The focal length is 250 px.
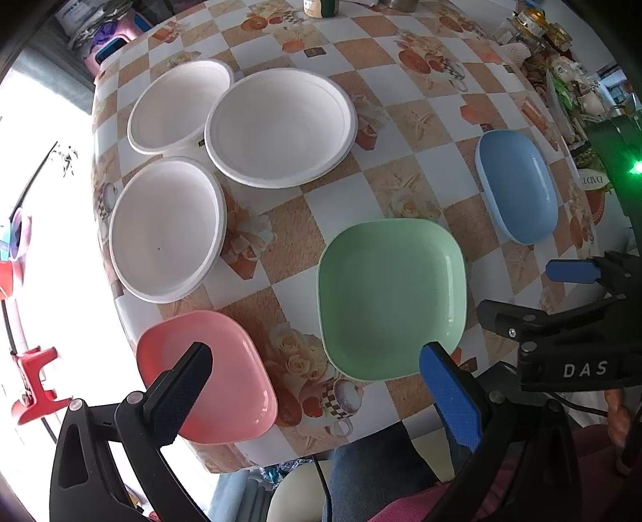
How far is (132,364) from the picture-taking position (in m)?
0.242

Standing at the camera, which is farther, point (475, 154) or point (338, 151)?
point (475, 154)

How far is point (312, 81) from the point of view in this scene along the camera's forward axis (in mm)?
182

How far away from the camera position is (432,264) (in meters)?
0.226

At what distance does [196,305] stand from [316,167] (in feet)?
0.575

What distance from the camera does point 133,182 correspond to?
0.592 ft

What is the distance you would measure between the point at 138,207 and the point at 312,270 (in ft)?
0.634

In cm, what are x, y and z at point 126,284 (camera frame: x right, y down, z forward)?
(-17.6, 1.1, 18.1)

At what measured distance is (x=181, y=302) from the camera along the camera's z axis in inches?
9.05

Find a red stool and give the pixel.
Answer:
[31,385]

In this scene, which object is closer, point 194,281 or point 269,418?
point 194,281

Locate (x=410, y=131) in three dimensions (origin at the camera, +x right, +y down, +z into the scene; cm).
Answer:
(10.4, -15.5, 22.6)

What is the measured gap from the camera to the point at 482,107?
22.4cm

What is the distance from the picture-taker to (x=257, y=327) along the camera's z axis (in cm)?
23.1

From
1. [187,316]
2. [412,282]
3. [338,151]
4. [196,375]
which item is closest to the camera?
[196,375]

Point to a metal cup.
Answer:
(321, 5)

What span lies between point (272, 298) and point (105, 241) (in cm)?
22.5

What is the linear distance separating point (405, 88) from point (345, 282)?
0.809 ft

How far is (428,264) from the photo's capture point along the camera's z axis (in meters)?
0.226
